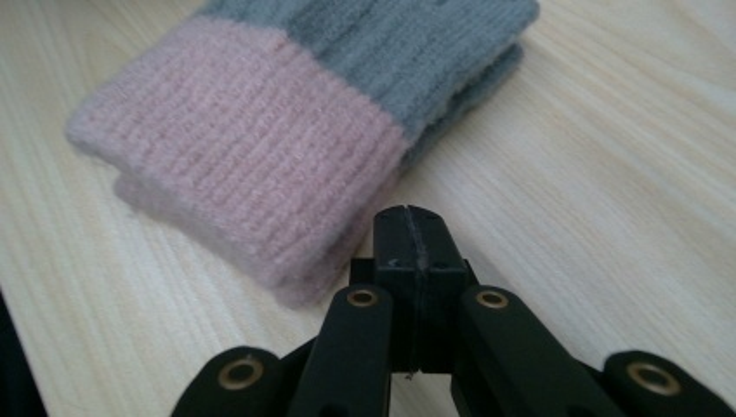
whether the point at <573, 390> is farther from the viewer than the gloves located at <287, 148>
Answer: nope
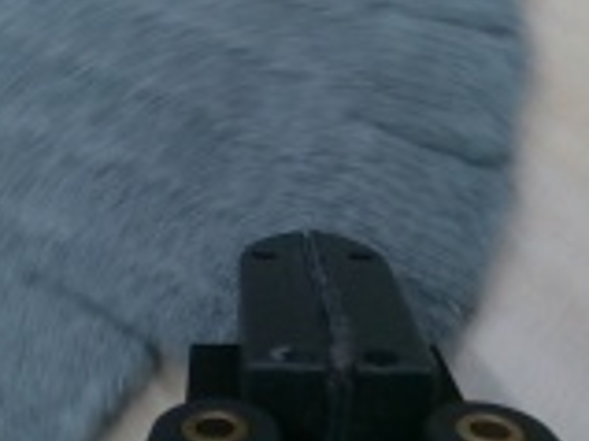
whether the point at <409, 172> is farther from the viewer than the point at <146, 350>
Answer: yep
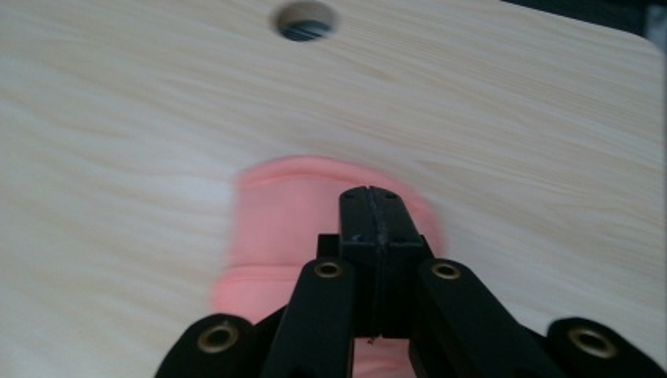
whether the point at <364, 29> is farther from the viewer than the pink glove located at <291, 229>
Answer: yep
